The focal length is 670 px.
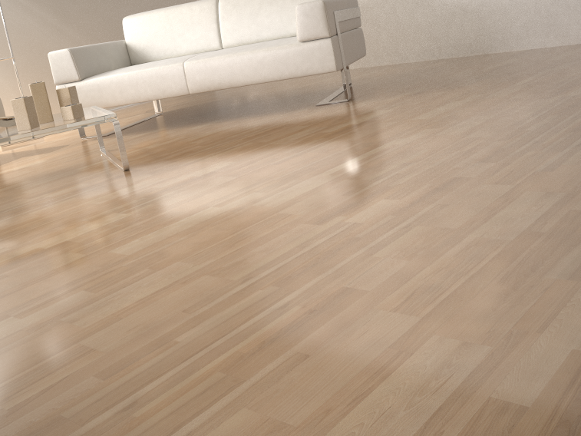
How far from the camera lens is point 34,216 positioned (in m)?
2.37

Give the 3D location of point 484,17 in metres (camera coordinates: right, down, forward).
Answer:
(1.40, -1.44, 4.69)

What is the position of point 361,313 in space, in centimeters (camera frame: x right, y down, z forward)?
(12, 16, 116)

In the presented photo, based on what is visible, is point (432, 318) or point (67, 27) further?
point (67, 27)

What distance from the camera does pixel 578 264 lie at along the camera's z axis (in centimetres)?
118

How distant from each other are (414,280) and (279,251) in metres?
0.38

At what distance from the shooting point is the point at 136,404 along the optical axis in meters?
1.02

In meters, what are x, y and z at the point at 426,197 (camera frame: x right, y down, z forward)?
(0.34, -0.05, 1.71)

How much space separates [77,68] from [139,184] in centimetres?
177

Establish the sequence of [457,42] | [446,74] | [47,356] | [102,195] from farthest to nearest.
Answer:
[457,42], [446,74], [102,195], [47,356]

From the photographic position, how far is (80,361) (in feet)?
3.92

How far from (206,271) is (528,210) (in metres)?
0.72

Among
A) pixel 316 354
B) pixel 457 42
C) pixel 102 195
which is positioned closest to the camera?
pixel 316 354

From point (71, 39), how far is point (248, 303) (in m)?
5.01

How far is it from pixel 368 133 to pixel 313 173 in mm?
562

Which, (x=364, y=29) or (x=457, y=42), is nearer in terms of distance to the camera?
(x=457, y=42)

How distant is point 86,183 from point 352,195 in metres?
1.36

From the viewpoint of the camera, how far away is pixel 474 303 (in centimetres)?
112

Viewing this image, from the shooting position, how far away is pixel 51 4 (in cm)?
548

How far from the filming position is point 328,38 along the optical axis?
11.4 ft

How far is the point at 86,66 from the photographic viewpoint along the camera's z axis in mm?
4054

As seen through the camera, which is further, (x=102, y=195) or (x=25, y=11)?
(x=25, y=11)

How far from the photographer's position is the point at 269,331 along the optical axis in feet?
3.82
